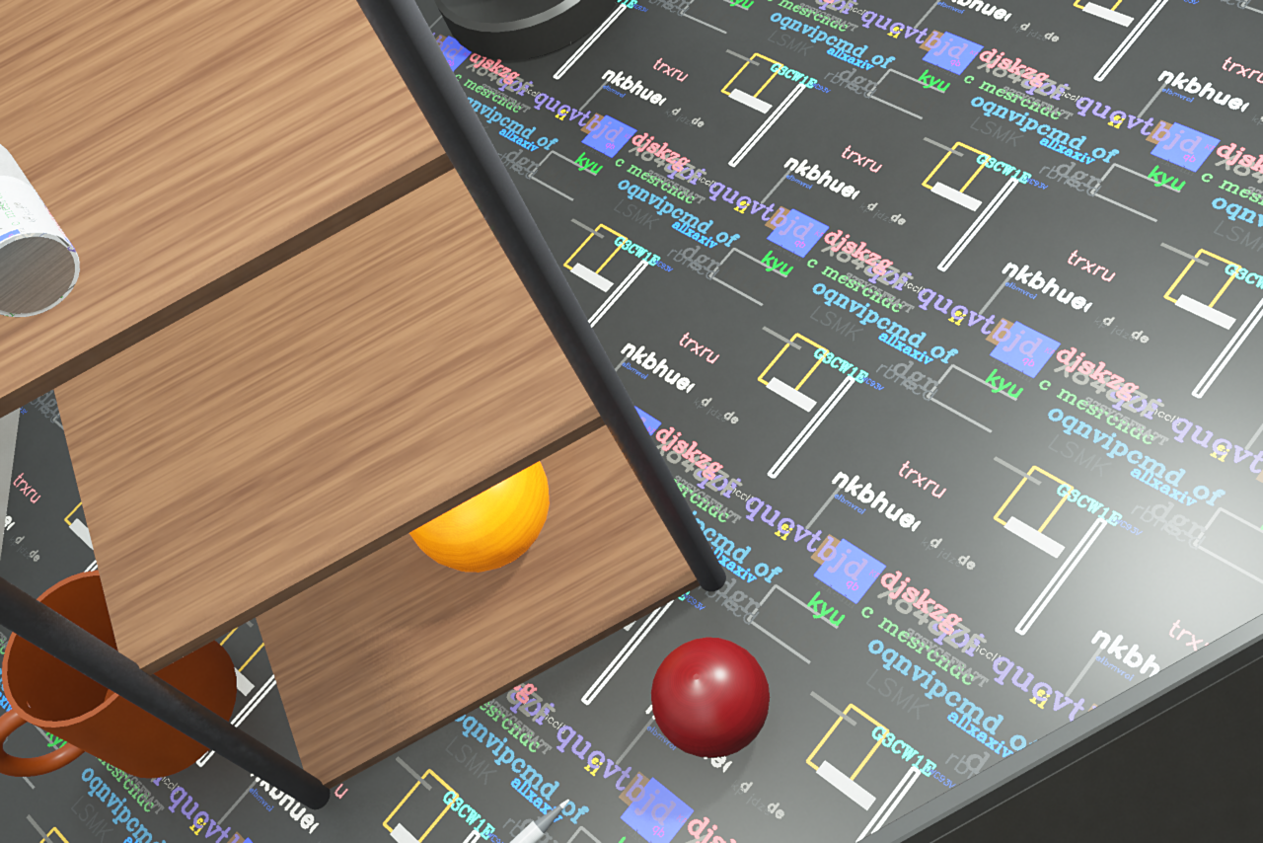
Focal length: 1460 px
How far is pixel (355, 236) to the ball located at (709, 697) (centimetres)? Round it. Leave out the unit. 28
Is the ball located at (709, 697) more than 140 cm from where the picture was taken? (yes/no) No.
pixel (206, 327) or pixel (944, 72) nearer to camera pixel (206, 327)
